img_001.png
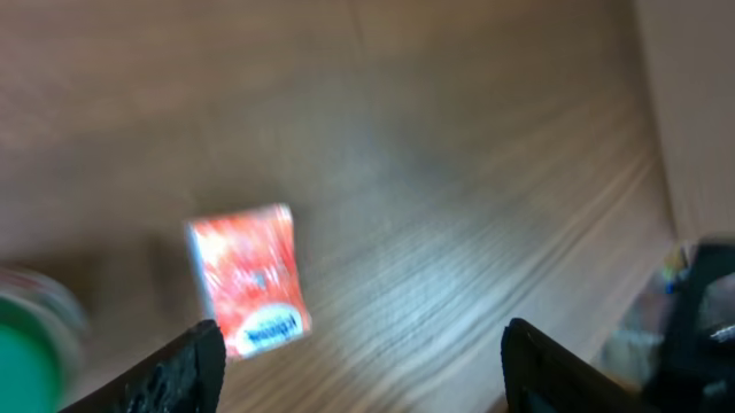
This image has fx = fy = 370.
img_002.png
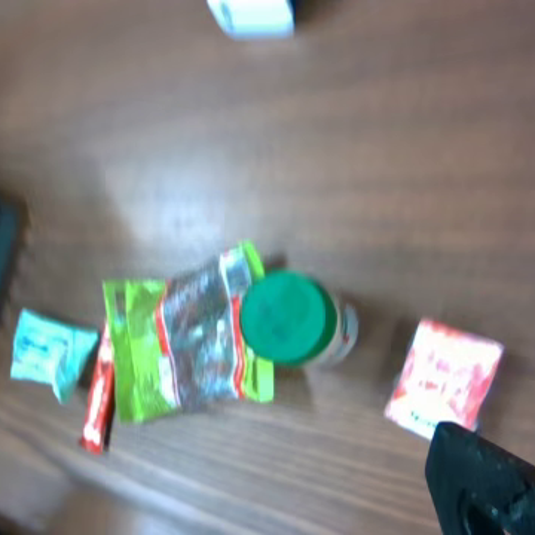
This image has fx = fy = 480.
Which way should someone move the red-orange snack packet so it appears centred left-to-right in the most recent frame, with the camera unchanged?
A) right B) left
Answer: B
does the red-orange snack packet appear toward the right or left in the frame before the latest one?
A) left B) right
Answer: A
